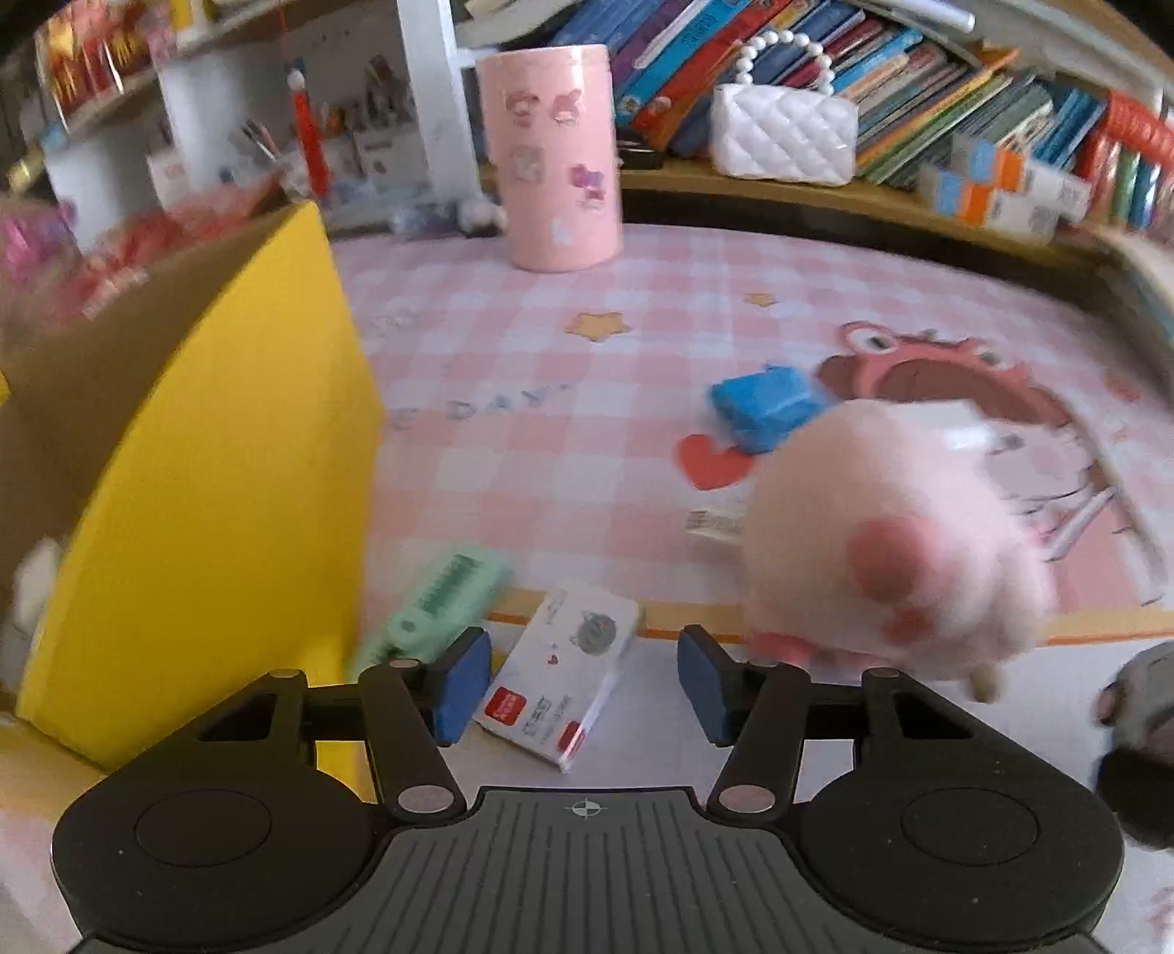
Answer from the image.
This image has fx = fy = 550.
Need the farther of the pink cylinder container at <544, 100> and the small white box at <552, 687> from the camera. The pink cylinder container.
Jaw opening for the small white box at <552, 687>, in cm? 3.1 centimeters.
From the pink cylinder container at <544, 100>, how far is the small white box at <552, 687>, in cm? 32.5 centimeters.
